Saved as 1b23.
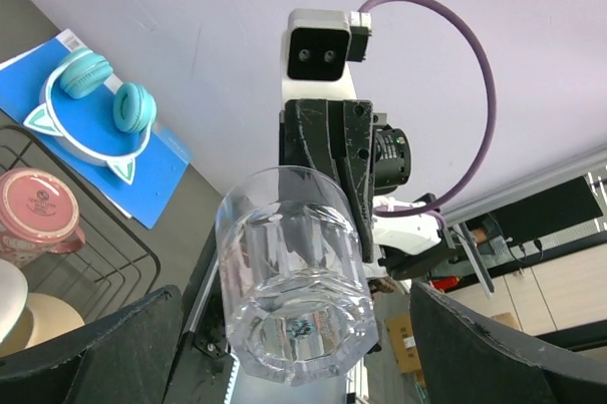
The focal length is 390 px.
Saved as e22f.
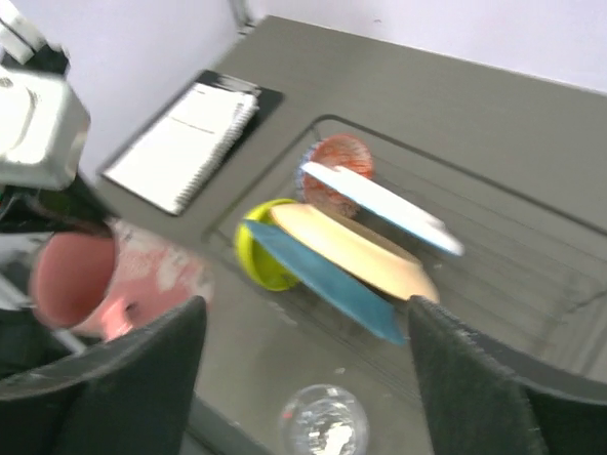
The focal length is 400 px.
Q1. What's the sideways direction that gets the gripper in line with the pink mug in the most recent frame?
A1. Left.

